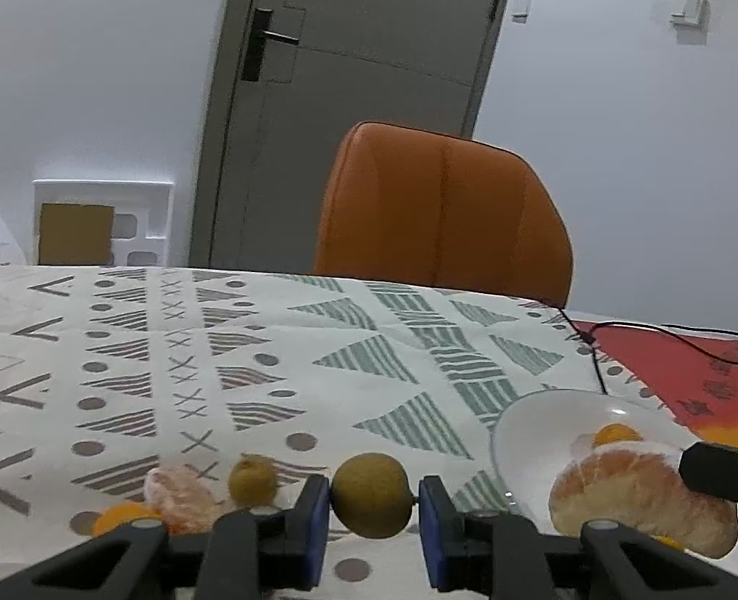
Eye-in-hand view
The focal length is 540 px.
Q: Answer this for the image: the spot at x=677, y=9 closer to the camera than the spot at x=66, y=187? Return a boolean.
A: true
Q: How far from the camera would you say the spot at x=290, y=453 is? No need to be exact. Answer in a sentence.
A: From the look of it, the spot at x=290, y=453 is 30 cm from the camera.
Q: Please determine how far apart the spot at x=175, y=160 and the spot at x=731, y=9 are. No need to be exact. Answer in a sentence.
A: Taking depth into account, the spot at x=175, y=160 and the spot at x=731, y=9 are 156 cm apart.
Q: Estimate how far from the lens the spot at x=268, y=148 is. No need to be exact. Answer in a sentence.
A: The range from the camera to the spot at x=268, y=148 is 166 cm.
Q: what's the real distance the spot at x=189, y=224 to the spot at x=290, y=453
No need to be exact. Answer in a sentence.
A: The straight-line distance between the spot at x=189, y=224 and the spot at x=290, y=453 is 151 cm.
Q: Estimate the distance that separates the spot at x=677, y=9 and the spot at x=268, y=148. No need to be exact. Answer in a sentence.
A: The spot at x=677, y=9 and the spot at x=268, y=148 are 125 cm apart.
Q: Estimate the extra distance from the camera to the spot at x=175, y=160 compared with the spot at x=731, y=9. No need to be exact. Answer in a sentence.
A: From the viewpoint, the spot at x=175, y=160 is farther than the spot at x=731, y=9 by approximately 75 cm.
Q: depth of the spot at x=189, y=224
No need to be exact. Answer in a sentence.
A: Measured from the camera, the spot at x=189, y=224 is 168 cm away.
